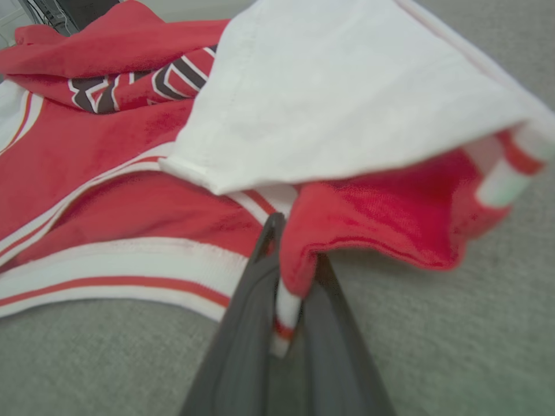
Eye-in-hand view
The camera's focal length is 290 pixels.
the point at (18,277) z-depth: 11.6 cm
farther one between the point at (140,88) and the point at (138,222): the point at (140,88)
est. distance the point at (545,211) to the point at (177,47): 18.0 cm
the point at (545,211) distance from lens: 7.6 cm
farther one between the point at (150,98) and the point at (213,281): the point at (150,98)
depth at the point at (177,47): 15.9 cm
